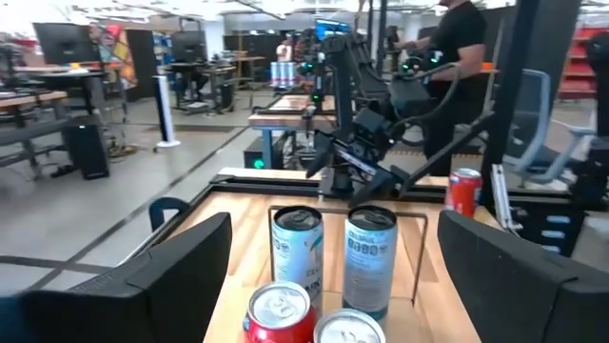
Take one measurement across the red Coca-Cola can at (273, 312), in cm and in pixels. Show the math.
True size ≈ 5.7 cm
Endpoints: (247, 312), (314, 312)
Size in the image = 314 - 247 = 67 px
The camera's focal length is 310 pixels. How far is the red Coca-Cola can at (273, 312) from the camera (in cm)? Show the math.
Depth = focal length · true size / size in the image = 310 · 5.7 / 67 = 26.4 cm
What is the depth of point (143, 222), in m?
2.439
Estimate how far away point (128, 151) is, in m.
3.905
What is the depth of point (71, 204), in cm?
277.0
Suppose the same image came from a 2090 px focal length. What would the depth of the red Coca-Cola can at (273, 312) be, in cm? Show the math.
Depth = focal length · true size / size in the image = 2090 · 5.7 / 67 = 177.8 cm
